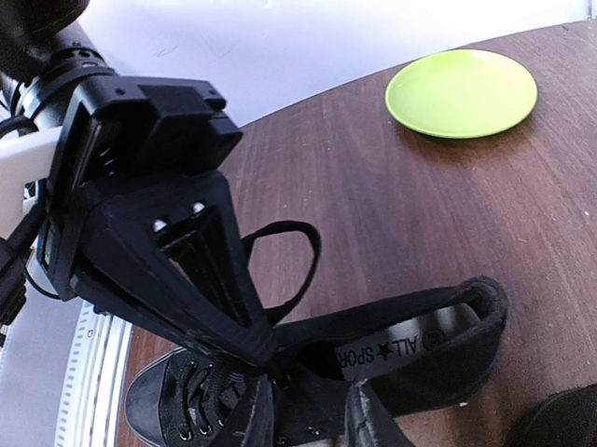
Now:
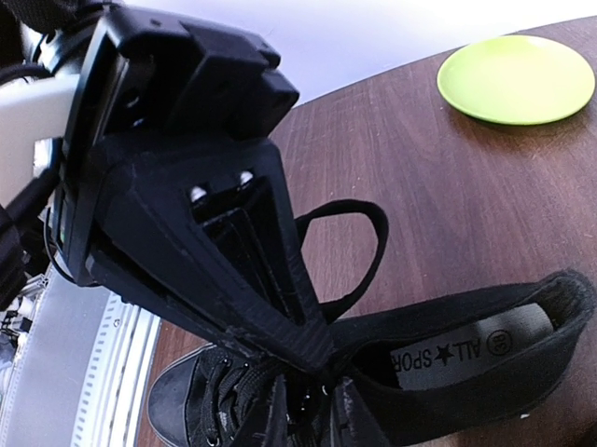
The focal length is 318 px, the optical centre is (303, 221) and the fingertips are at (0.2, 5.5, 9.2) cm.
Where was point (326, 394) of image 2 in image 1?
[278, 387]
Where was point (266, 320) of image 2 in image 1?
[218, 324]
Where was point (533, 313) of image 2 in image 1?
[463, 312]
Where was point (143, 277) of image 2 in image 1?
[119, 293]
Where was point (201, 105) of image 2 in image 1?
[160, 153]
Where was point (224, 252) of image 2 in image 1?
[184, 268]
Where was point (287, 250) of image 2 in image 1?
[235, 266]
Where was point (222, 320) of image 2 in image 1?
[183, 325]
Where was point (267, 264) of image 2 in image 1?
[219, 278]
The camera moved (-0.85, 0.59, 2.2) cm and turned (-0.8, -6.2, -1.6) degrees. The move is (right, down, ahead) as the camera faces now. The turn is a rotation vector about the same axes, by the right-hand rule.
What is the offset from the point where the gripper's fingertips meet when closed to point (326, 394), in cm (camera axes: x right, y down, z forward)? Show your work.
Same point in image 1: (278, 387)
Lens distortion: too large to triangulate
Depth ≈ 10.9 cm
Right of the camera ≈ 0.9 cm
Down from the camera ≈ 6.7 cm
Offset = (right, down, depth) - fingertips = (0.9, 6.7, 10.9) - (0.2, 5.5, 9.2) = (0.7, 1.2, 1.7) cm
Would closing now pinch that exact spot? maybe
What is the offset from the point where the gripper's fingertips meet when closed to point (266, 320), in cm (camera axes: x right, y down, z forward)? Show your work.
Same point in image 1: (218, 324)
Lens distortion: too large to triangulate
Depth ≈ 8.3 cm
Right of the camera = (x - centre x) · depth / focal length = (266 - 303) · 8.3 / 318 = -1.0 cm
Down from the camera = (y - centre y) · depth / focal length = (320 - 221) · 8.3 / 318 = 2.6 cm
Offset = (right, down, depth) - fingertips = (-1.0, 2.6, 8.3) - (0.2, 5.5, 9.2) = (-1.2, -2.9, -0.9) cm
Would closing now pinch that exact spot? no
